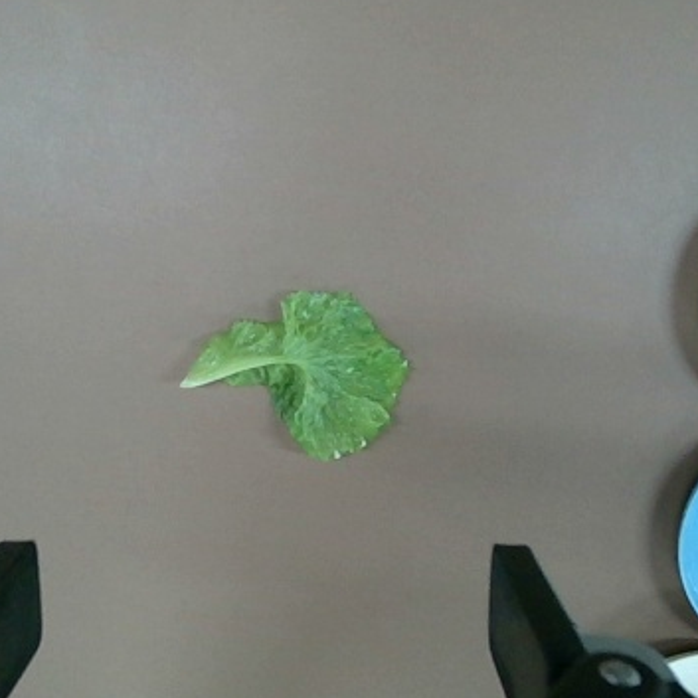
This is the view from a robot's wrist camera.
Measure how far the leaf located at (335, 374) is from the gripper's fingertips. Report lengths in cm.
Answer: It measures 43 cm.
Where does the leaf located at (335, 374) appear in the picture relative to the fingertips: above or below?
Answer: The leaf located at (335, 374) appears above the fingertips in the picture.
